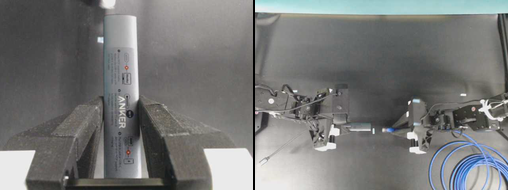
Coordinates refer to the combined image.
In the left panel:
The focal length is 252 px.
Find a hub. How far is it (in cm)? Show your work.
Position in the image: (120, 79)
Opposite edges: (104, 96), (139, 96)
Span in the image = 139 - 104 = 35 px
Real span ≈ 2.2 cm
Depth = focal length × real span / span in the image = 252 × 2.2 / 35 = 15.8 cm
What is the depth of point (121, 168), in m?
0.15
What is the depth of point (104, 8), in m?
0.25
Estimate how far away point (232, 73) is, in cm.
26.0
